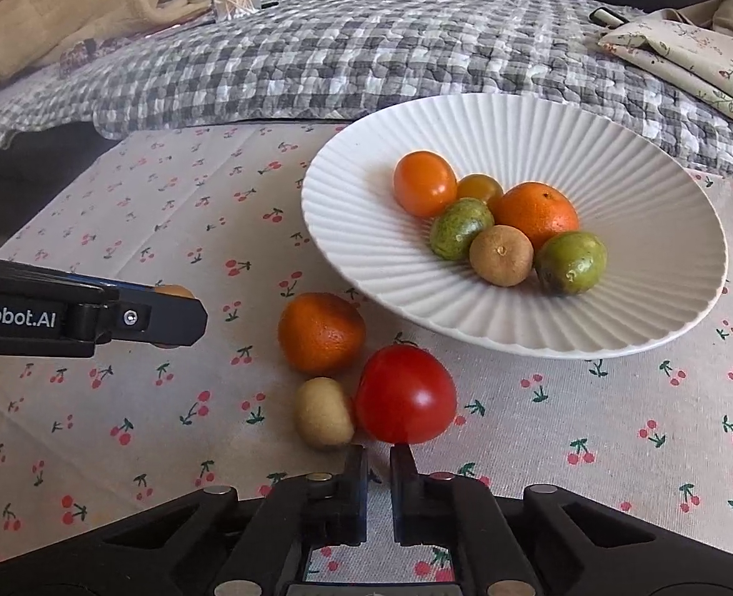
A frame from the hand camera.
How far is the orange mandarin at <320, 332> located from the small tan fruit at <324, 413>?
3.3 cm
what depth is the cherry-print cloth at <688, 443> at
15.2 cm
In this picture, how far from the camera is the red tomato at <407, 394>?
15.9 cm
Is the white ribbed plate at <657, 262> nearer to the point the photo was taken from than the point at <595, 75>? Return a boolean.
True
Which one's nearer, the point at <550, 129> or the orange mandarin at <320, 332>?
The orange mandarin at <320, 332>
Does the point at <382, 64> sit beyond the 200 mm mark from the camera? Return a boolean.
True
